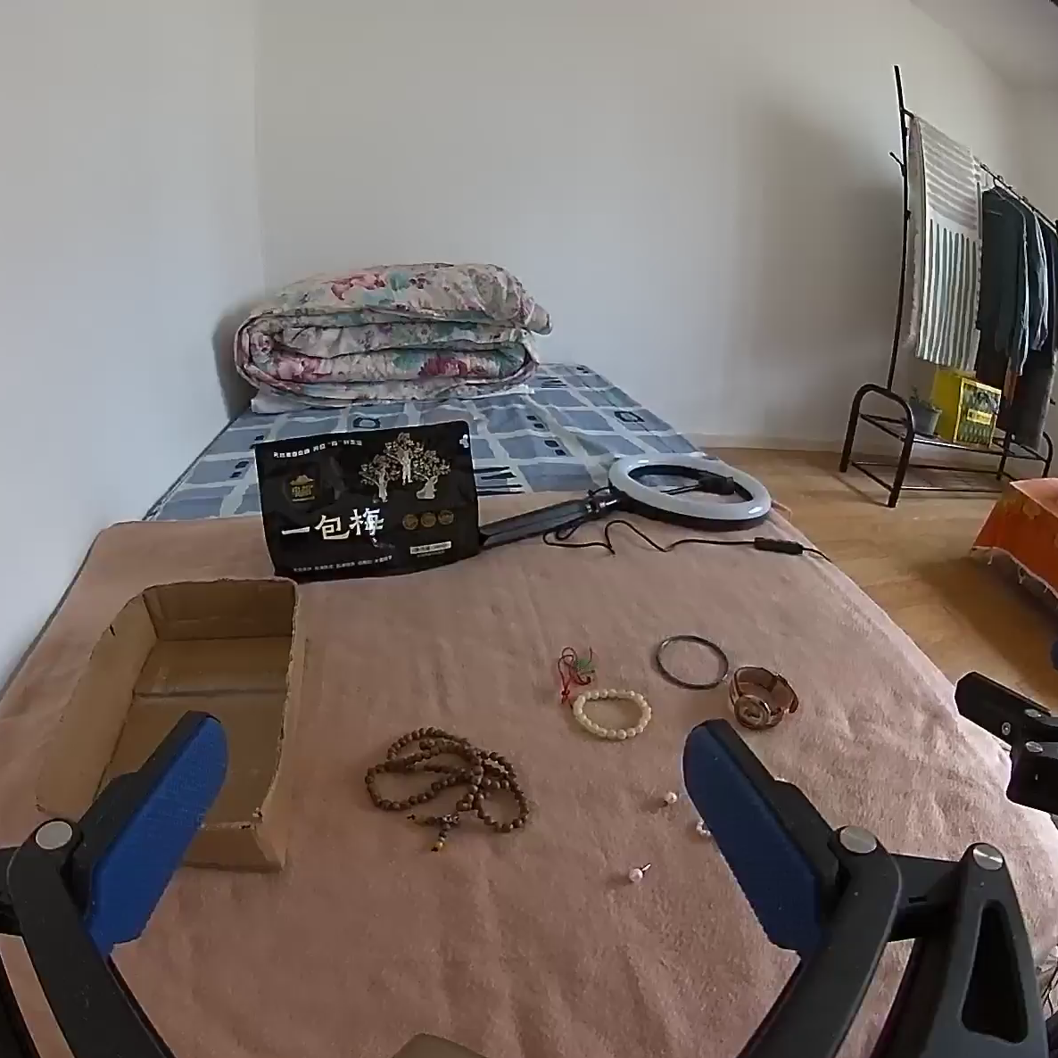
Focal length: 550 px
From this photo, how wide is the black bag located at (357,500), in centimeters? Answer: I'd estimate 15.7 cm.
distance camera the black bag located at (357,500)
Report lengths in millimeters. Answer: Looks like 585 mm.
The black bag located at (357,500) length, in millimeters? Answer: I make the black bag located at (357,500) about 233 mm.
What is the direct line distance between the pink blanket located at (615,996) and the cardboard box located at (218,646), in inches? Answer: Just about 17.2 in.
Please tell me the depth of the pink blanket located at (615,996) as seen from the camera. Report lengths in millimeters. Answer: The pink blanket located at (615,996) sits about 223 mm away.
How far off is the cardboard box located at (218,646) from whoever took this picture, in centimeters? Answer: 48.5 cm or so.
